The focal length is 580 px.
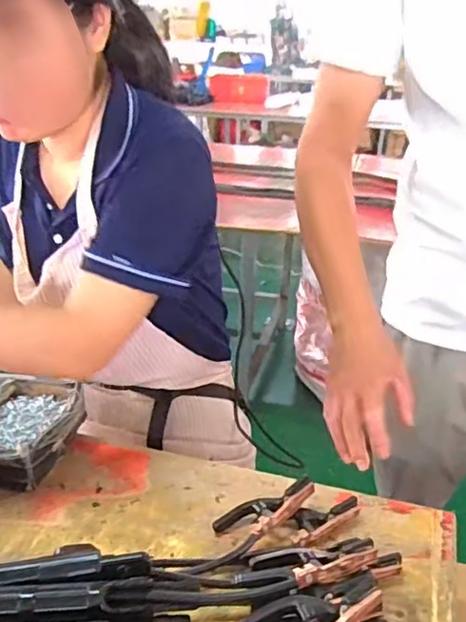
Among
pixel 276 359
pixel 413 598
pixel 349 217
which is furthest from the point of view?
pixel 276 359

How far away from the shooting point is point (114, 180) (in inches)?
27.98

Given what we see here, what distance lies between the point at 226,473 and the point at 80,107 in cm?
44.3

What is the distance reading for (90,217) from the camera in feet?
2.430

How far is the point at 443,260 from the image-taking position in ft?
2.635

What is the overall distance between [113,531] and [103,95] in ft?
1.627

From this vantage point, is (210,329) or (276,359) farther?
(276,359)

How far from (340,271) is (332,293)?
28mm

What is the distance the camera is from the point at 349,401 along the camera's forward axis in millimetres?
658

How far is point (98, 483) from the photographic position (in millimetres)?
677

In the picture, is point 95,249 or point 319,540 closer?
point 319,540

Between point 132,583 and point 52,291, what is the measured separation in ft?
1.367

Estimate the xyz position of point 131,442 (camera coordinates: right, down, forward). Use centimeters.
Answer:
(-14.4, 19.0, 80.9)

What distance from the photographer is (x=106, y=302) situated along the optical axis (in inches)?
25.82

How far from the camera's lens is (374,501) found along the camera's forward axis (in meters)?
0.655

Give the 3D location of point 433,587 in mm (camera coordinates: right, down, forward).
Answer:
(201, 275, 534)

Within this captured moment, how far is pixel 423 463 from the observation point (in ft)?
3.138

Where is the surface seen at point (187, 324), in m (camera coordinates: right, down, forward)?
(-0.062, 0.026, 0.815)

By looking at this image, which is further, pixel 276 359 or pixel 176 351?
pixel 276 359

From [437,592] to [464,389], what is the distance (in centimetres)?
39.0

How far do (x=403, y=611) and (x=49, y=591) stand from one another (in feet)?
1.075

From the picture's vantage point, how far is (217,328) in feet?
2.857

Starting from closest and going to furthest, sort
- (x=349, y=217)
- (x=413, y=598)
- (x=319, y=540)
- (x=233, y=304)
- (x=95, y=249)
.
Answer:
(x=413, y=598) → (x=319, y=540) → (x=95, y=249) → (x=349, y=217) → (x=233, y=304)
